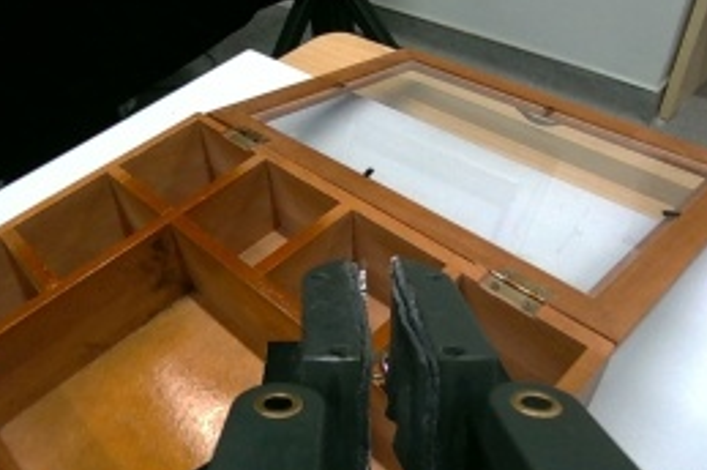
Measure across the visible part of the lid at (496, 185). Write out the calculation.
Real size ≈ 25.8 cm
Edges: (254, 98), (693, 256)
Apparent size = √((693 − 254)² + (256 − 98)²) = 467 px
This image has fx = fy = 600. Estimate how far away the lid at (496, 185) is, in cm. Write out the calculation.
Distance from the camera = focal length × real size ÷ apparent size = 600 × 25.8 ÷ 467 = 33.1 cm
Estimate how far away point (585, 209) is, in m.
0.326
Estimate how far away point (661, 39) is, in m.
1.277
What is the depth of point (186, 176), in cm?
36.2
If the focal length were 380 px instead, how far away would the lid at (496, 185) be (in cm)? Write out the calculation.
Distance from the camera = focal length × real size ÷ apparent size = 380 × 25.8 ÷ 467 = 21.0 cm
